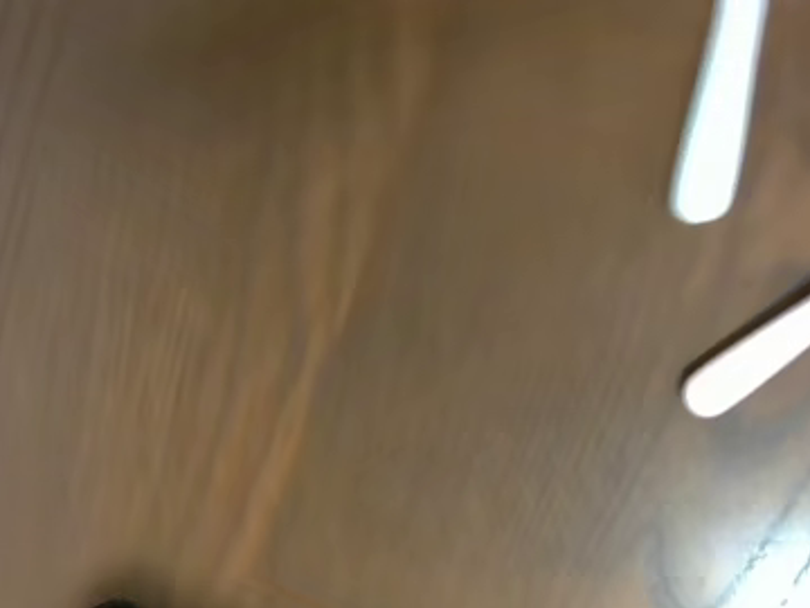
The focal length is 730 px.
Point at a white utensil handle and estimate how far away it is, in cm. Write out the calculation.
Position in the image: (716, 127)
Edges: (692, 104), (747, 115)
Size in pixels = √((747 - 692)² + (115 - 104)²) = 56 px
Physical size ≈ 2.4 cm
Depth = focal length × physical size / size in pixels = 730 × 2.4 / 56 = 31.3 cm
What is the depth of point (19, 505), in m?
0.433
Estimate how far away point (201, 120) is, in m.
0.366
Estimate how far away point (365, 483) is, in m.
0.382
